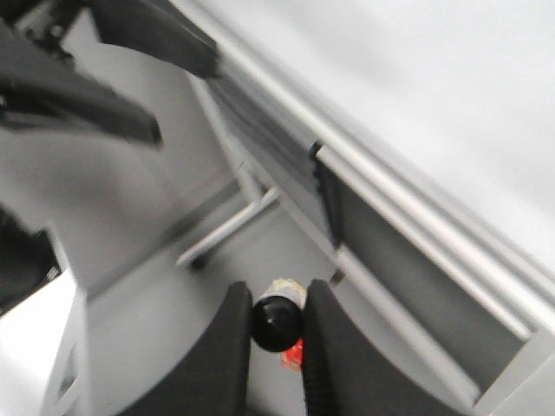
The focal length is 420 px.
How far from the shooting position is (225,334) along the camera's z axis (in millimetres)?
86

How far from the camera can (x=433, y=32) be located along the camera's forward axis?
0.244m

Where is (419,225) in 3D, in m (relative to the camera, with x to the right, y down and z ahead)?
(0.130, 0.025, 0.401)

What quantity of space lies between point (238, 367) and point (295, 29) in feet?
1.169

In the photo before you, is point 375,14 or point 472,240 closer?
point 375,14

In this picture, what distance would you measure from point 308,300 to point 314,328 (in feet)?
0.039

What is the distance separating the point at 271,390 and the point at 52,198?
70.5 centimetres

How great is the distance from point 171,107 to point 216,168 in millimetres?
267

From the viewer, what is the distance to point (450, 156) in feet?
0.986

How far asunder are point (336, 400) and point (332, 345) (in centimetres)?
1.7

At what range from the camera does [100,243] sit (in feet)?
3.902

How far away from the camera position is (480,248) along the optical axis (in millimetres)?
357

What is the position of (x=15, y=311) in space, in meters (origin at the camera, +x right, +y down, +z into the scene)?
(-0.285, 0.121, 0.459)

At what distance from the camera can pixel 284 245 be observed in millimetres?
1289

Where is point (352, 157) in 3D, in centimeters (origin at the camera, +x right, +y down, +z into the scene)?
(7.4, -4.3, 44.1)

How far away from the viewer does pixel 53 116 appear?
0.183 meters

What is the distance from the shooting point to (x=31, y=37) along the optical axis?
175 millimetres

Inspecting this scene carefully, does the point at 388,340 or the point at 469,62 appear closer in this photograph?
the point at 469,62

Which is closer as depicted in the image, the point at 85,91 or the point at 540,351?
the point at 85,91

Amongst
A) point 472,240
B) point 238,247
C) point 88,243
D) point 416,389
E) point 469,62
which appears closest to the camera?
point 416,389

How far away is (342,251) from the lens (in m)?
0.737

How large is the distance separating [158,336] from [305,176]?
2.718ft

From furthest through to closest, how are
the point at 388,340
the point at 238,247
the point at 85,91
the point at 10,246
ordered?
1. the point at 238,247
2. the point at 388,340
3. the point at 10,246
4. the point at 85,91
